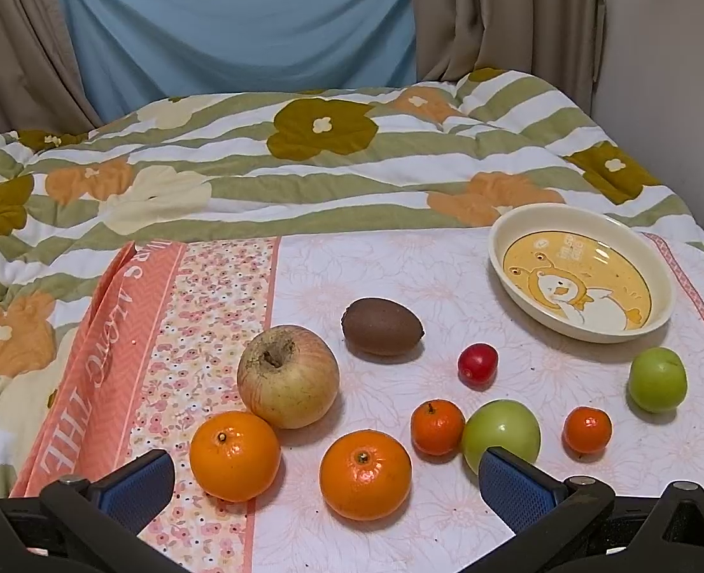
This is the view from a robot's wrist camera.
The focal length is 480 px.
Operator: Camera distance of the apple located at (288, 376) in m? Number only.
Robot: 0.304
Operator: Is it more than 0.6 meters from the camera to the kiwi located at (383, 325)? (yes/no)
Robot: No
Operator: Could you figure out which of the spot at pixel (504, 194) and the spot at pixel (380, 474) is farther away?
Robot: spot at pixel (504, 194)
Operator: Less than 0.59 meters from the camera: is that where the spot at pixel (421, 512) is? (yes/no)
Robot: Yes
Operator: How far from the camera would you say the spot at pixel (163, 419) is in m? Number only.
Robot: 0.346
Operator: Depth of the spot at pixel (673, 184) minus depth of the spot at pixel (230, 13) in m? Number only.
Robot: -0.243
